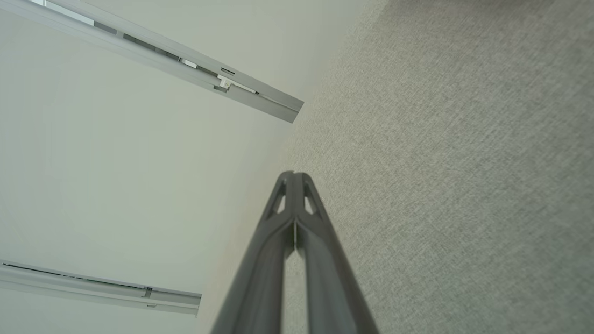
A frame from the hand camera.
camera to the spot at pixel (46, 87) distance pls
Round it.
approx. 48 centimeters
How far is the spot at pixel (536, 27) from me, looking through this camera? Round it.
approx. 14 centimeters
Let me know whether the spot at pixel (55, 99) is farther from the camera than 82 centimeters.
no
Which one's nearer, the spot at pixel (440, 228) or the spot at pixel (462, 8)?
the spot at pixel (440, 228)
